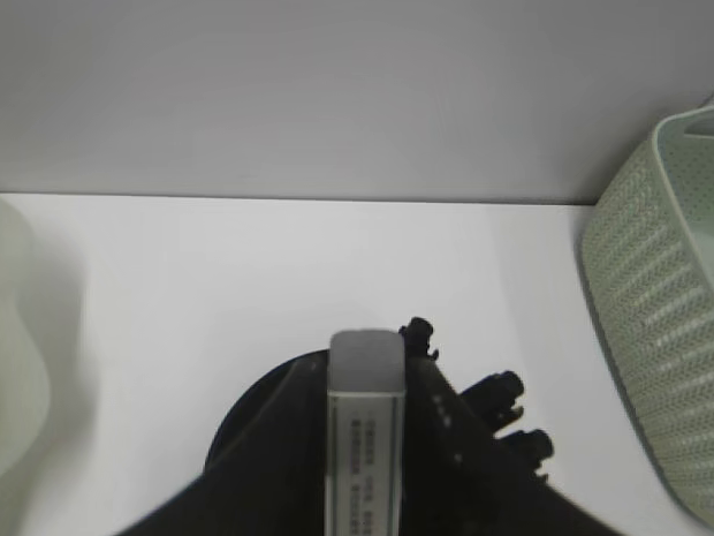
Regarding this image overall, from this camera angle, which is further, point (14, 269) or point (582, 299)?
point (582, 299)

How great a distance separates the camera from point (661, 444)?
0.28 meters

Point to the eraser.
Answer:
(366, 431)

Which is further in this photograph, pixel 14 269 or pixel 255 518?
pixel 14 269

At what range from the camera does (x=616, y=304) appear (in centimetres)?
30.5

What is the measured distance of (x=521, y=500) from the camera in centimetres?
7.1

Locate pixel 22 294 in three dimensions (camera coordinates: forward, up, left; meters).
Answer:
(0.267, -0.012, 0.157)

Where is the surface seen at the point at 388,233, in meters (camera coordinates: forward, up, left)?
(0.330, 0.020, -0.019)

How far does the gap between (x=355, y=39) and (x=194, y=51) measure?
66mm

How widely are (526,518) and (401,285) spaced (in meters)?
0.25

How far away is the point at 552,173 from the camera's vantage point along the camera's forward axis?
1.123 ft

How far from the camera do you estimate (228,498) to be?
0.07m

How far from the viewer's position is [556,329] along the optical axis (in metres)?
0.33

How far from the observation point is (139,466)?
24.5 cm

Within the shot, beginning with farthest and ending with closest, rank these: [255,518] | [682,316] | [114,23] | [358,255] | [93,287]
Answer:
[358,255] > [93,287] > [682,316] > [114,23] > [255,518]

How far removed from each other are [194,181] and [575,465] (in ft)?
0.80

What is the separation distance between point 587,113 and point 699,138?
0.07 m

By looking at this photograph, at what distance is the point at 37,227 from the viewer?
28.4 centimetres
